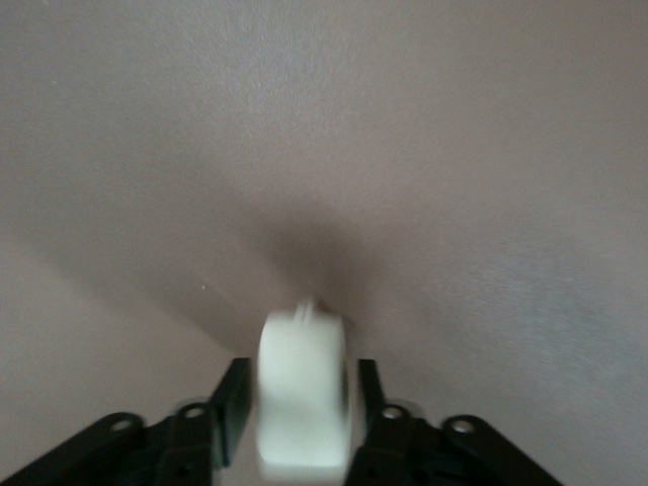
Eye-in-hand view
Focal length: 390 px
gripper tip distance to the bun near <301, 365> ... 0.03 m
